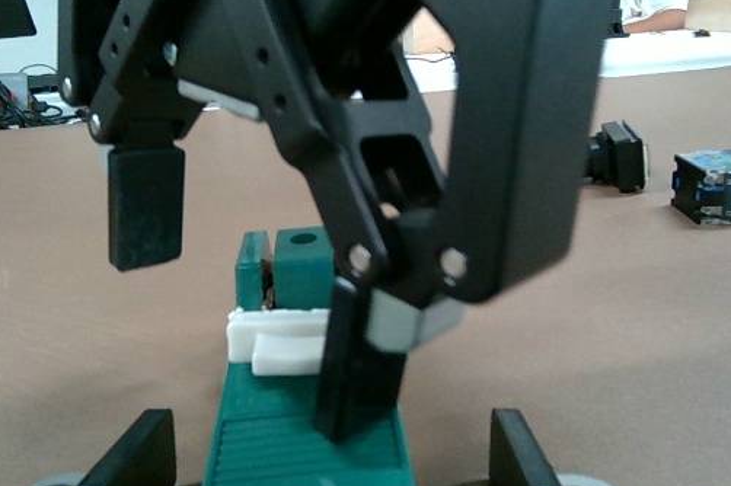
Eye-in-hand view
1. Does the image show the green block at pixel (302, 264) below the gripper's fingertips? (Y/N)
N
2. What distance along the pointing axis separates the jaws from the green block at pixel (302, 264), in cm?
roughly 0.8 cm
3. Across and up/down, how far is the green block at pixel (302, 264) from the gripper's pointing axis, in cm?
left by 0.9 cm and up by 5.2 cm
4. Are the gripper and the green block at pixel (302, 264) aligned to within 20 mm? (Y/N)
N
